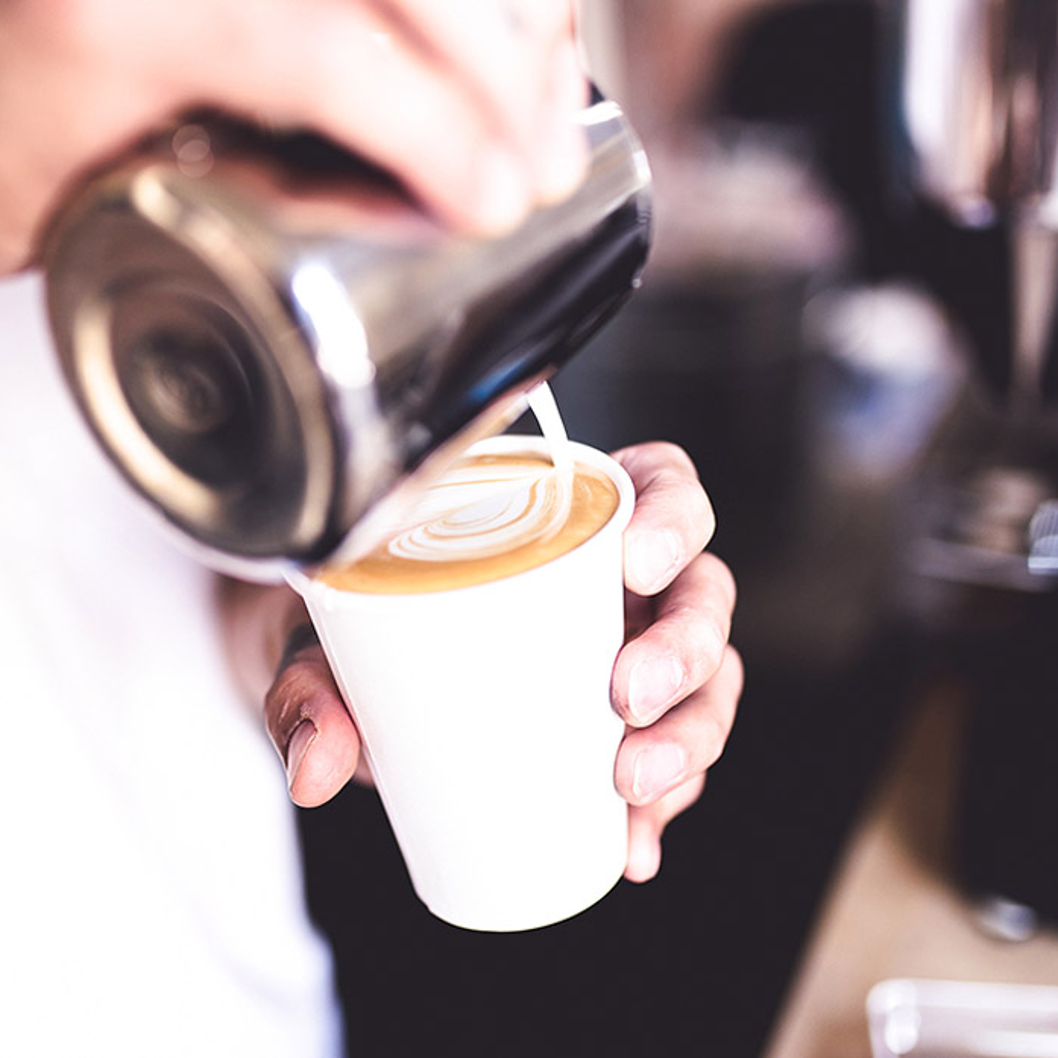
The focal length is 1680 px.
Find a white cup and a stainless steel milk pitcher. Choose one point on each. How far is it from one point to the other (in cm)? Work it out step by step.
White cup: pixel (494, 723), depth ≈ 40.2 cm
Stainless steel milk pitcher: pixel (313, 328), depth ≈ 30.8 cm
Offset across the image ≈ 8.9 cm
Depth offset = 40.2 - 30.8 = 9.4 cm
Distance = √(offset across the image² + depth offset²) = √(8.9² + 9.4²) = 12.9 cm
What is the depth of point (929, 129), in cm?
53.3
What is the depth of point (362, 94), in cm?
31.4
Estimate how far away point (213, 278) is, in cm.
30.8
